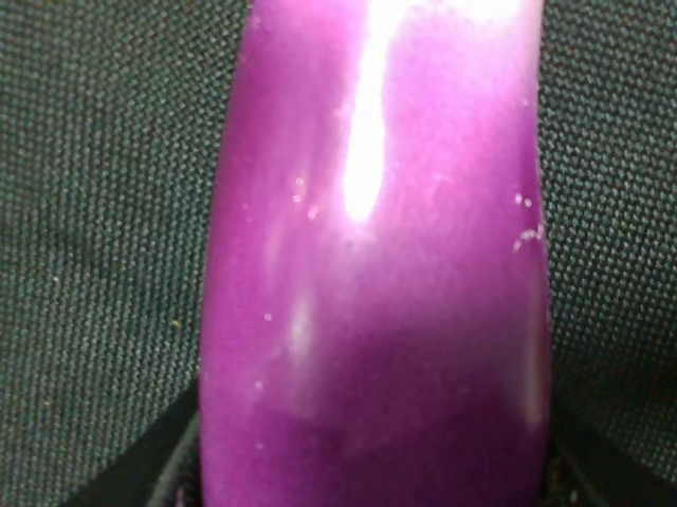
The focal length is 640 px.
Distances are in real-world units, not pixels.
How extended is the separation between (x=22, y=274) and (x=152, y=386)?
0.034m

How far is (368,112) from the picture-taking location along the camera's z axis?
2.65 inches

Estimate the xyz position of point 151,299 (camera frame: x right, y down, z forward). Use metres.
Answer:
(-0.037, 0.008, 0.128)

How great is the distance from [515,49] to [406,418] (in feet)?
0.140

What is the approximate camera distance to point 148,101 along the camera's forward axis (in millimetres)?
118

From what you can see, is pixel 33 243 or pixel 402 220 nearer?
pixel 402 220

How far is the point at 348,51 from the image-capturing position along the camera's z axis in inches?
2.66

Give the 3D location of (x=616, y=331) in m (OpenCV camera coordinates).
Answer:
(0.054, 0.014, 0.124)

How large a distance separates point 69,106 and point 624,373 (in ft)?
0.387

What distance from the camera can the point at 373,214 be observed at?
67 millimetres

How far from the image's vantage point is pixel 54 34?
0.382 feet

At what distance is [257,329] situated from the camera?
0.229 feet

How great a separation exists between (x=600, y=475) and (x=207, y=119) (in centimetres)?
8.7

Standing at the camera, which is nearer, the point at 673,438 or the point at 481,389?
the point at 481,389

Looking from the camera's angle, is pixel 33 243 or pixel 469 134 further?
pixel 33 243

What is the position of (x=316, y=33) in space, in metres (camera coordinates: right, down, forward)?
(-0.002, -0.024, 0.069)

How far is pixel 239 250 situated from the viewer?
7.2 cm

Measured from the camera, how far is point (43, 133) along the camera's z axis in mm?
121

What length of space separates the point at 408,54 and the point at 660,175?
0.236 ft

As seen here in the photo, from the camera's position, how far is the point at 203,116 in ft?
0.389

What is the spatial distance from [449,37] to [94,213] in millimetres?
82
